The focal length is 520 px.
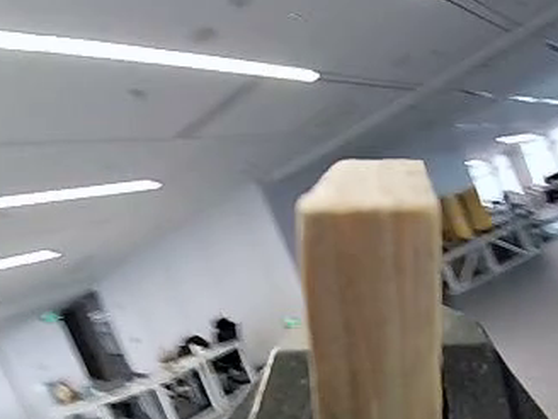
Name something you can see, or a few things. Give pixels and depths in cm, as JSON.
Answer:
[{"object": "wooden leg", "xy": [371, 406], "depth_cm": 5.6}]

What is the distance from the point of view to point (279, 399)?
0.068 m

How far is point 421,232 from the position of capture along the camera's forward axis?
0.055 meters

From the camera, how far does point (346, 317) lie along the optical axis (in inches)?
2.21

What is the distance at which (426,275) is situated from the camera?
2.15 inches
